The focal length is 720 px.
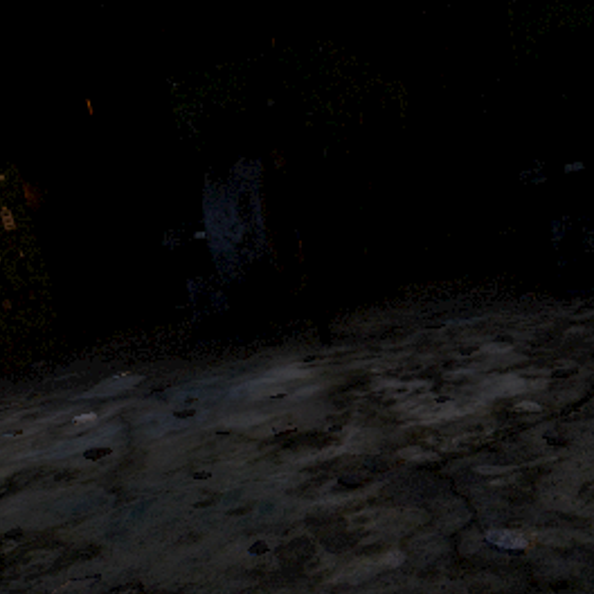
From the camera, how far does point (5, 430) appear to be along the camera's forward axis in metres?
6.03

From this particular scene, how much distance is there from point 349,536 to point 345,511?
0.82ft

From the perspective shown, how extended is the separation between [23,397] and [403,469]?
498 cm

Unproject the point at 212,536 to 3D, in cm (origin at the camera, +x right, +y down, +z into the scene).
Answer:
(-38, 111, 321)

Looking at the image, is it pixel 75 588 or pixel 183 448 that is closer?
pixel 75 588

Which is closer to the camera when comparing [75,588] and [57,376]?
[75,588]

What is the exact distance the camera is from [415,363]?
5.59m

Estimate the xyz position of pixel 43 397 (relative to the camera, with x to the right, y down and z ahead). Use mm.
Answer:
(-2453, 1026, 7104)

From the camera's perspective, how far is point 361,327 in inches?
294

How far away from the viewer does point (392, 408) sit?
15.0 feet

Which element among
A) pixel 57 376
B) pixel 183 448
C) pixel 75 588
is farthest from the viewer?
pixel 57 376

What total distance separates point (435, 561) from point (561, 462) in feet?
3.26

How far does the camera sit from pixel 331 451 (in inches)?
158

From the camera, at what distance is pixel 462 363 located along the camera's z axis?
532 centimetres

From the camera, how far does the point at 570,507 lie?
2797 mm

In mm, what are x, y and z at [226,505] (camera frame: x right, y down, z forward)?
(-353, 1066, 3540)

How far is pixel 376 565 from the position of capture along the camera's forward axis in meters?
2.65

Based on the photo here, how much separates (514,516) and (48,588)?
2.01m

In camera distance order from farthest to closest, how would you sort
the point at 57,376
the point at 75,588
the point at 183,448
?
the point at 57,376, the point at 183,448, the point at 75,588

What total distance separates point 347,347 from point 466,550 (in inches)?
159

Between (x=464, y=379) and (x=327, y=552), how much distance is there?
92.8 inches

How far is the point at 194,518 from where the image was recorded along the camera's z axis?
345 centimetres
